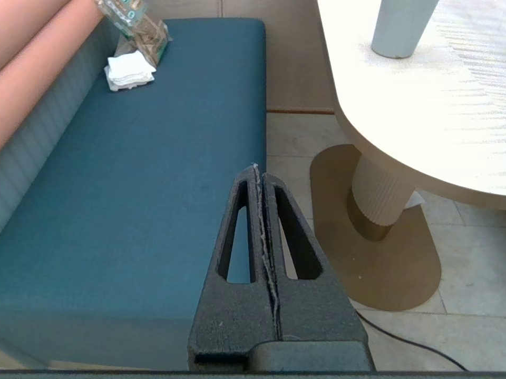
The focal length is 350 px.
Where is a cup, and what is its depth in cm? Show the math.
Position in the image: (404, 17)
Opposite edges: (377, 20), (423, 31)
Span in pixels = √((423 - 377)² + (31 - 20)²) = 47 px
Actual span ≈ 6.1 cm
Distance from the camera = focal length · actual span / span in pixels = 350 · 6.1 / 47 = 45.4 cm
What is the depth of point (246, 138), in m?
0.821
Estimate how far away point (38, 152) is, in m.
0.765
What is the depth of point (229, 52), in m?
1.117
